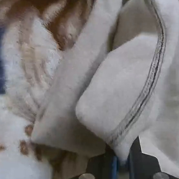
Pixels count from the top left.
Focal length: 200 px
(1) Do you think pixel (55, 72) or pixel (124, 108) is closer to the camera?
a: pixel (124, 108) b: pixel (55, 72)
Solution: a
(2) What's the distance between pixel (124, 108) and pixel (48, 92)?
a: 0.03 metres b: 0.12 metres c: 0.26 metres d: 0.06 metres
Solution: d
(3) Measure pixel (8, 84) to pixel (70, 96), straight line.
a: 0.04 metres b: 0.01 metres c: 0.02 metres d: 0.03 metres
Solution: a
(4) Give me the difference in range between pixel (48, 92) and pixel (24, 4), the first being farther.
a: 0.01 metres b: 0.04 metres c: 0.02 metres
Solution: c
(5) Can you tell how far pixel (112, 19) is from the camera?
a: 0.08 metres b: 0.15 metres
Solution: b
